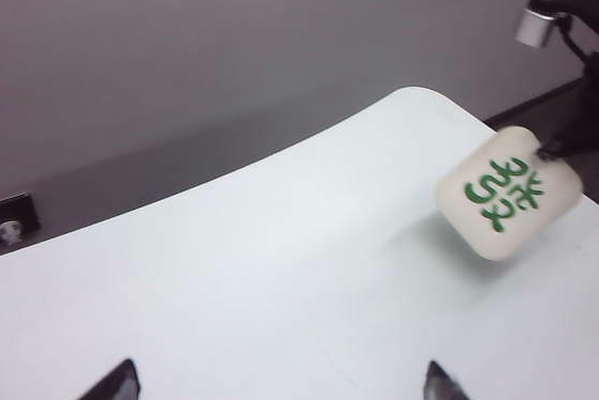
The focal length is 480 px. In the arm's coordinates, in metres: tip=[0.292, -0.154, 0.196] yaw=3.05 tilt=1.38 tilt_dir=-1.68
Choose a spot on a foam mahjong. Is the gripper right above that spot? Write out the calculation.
Foam mahjong: at (508, 193)
Going straight down, the gripper lands: below the picture
Gap right in the picture: about 0.171 m
Gap up in the picture: about 0.248 m
Picture right, in the arm's axes = (cos(yaw), sin(yaw)) = (cos(3.05), sin(3.05)) = (-0.996, 0.091)
Picture up, in the arm's axes = (-sin(yaw), cos(yaw)) = (-0.091, -0.996)
Move = gap right * picture right + gap up * picture up = 0.171 * (-0.996, 0.091) + 0.248 * (-0.091, -0.996) = (-0.193, -0.231) m
New position = tip + move = (0.292, -0.154) + (-0.193, -0.231) = (0.099, -0.385) m
Distance to move = sqrt((-0.193)^2 + (-0.231)^2) = 0.301 m
Lined up (within 0.02 m)? 0.301 >= 0.02, so no
